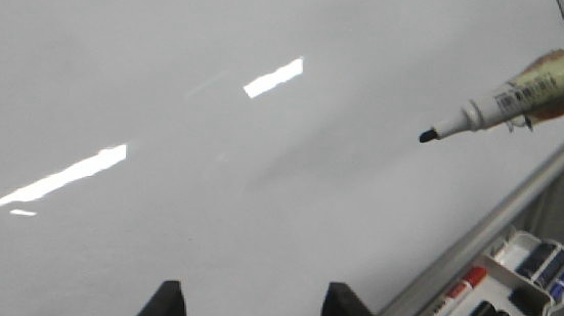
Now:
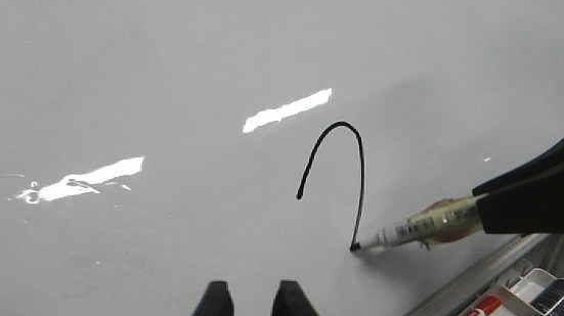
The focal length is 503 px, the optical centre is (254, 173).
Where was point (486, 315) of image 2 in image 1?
[473, 287]
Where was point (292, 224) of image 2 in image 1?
[262, 226]
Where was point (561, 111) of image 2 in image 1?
hidden
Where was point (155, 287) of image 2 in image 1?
[119, 310]
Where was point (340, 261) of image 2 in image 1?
[316, 258]
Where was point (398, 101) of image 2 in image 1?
[365, 85]
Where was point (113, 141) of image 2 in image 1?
[58, 160]
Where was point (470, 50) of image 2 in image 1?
[436, 23]
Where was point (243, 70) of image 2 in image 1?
[196, 68]
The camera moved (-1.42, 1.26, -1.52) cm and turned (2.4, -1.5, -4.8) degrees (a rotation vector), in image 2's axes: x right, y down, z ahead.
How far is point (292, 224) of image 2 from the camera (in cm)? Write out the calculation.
In image 1: (262, 226)
Lens distortion: small
Corrected for the turn = (262, 226) rotated by (-2.4, 1.5, 4.8) degrees = (270, 248)
Parallax in y = 248 - 224 = 24 px
Pixels from centre = 248 - 173 = 75 px
Depth = (focal length · move down - pixels from centre · move ahead) / parallax = (503 · 1.26 - 75 · (-1.52)) / 24 = (633.78 - (-114)) / 24 = 747.78 / 24 = 31.2 cm
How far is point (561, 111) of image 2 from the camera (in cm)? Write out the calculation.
In image 1: hidden, so can't triangulate
Estimated depth ≈ 50.7 cm
